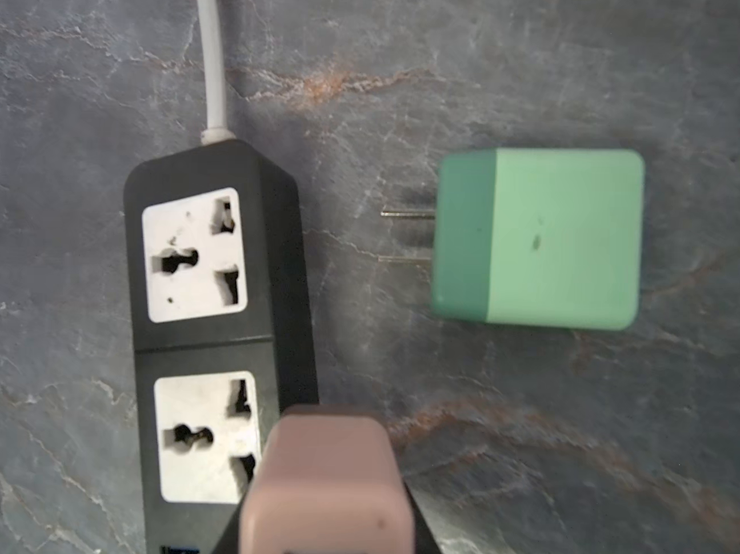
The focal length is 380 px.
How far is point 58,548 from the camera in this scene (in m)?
0.148

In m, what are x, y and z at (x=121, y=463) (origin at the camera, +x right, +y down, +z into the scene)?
(-0.102, 0.072, 0.145)

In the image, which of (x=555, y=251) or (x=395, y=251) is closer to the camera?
(x=555, y=251)

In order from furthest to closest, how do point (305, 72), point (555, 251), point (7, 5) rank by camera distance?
1. point (7, 5)
2. point (305, 72)
3. point (555, 251)

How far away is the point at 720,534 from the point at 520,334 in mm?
67

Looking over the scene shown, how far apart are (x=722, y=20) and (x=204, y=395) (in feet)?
0.573

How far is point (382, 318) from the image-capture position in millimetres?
131

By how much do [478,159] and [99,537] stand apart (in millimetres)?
194

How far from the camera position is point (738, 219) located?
116 millimetres

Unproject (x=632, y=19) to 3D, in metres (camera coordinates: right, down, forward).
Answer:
(0.075, -0.070, 0.123)

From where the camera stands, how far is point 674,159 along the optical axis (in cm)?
11.9

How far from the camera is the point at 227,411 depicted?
107 millimetres

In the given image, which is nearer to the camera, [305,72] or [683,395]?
[683,395]

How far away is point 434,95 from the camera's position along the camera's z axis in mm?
132

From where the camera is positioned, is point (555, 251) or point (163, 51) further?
point (163, 51)

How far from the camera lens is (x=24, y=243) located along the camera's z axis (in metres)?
0.161

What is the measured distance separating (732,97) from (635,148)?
0.081 ft

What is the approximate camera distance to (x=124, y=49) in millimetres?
156

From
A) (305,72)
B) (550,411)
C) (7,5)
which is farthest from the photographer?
(7,5)

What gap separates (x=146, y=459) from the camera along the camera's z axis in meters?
0.110

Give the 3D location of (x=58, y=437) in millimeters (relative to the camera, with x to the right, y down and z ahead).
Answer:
(-136, 66, 151)

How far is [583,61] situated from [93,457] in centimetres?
22.3

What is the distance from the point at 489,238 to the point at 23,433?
0.680ft
